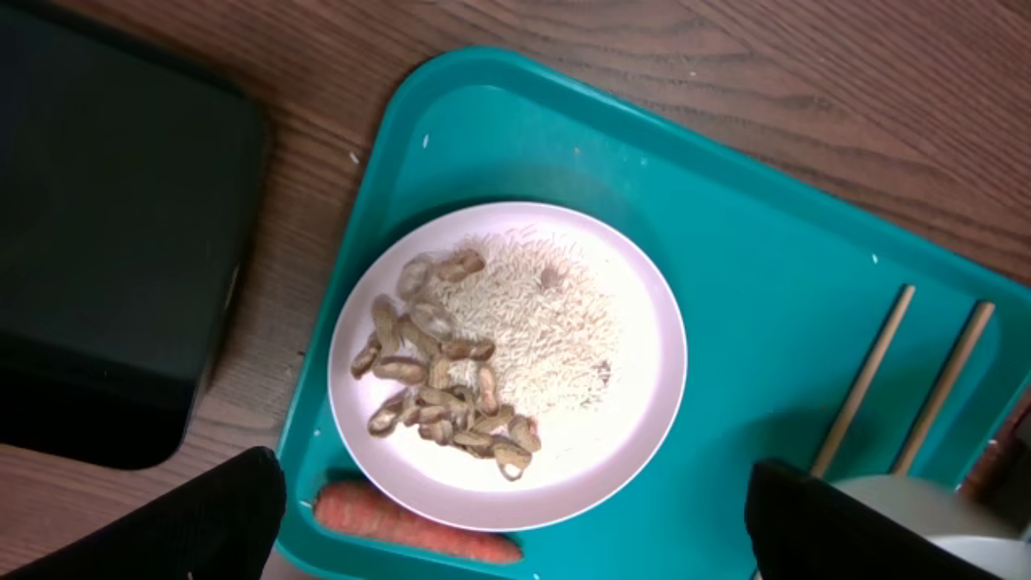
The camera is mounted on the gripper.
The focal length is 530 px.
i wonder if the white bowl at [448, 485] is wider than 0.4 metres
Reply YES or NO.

NO

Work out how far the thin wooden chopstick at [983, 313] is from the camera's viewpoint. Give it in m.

0.314

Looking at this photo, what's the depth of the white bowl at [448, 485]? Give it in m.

0.297

